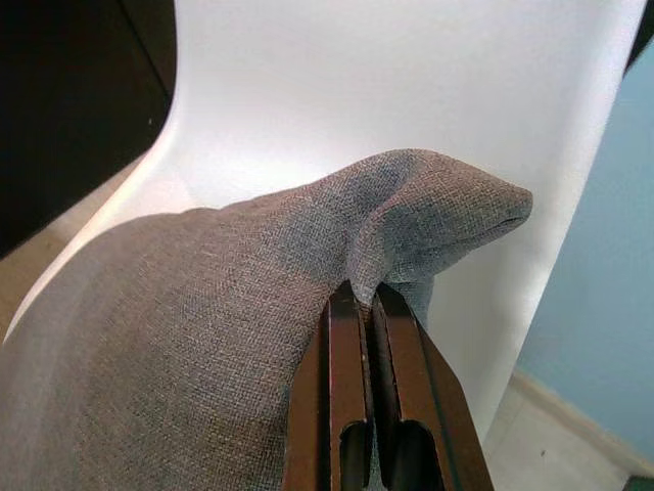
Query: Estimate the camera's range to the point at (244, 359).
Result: 0.101m
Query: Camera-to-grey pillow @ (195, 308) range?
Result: 0.116m
